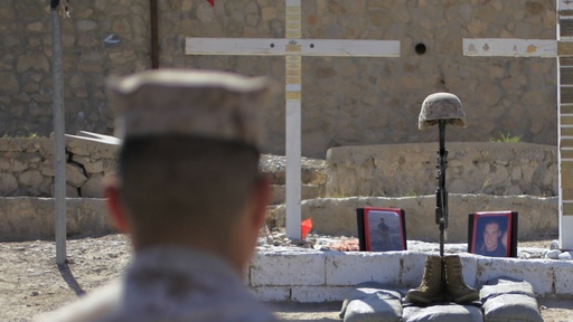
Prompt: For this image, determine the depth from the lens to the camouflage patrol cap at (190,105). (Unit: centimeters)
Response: About 241 centimeters

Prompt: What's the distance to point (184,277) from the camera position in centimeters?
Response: About 234 centimeters

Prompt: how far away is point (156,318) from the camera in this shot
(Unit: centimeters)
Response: About 230 centimeters

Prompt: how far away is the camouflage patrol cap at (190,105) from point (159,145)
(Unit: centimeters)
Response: About 7 centimeters

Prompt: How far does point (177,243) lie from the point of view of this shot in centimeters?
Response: About 238 centimeters

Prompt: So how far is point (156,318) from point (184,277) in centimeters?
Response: About 7 centimeters

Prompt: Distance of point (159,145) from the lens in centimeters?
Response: About 240 centimeters

